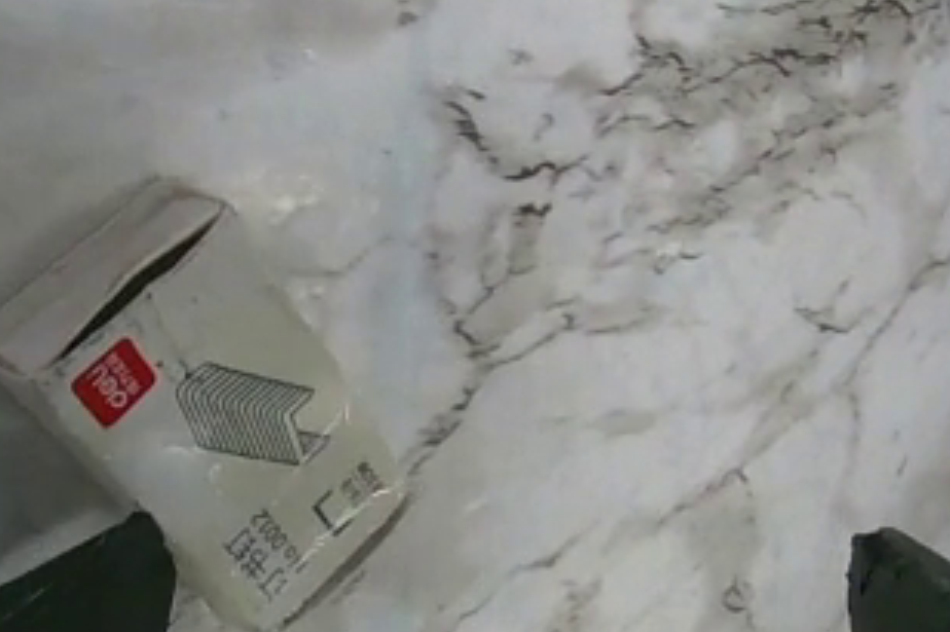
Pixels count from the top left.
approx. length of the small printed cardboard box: 2.2 in.
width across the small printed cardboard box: 1.2 in.
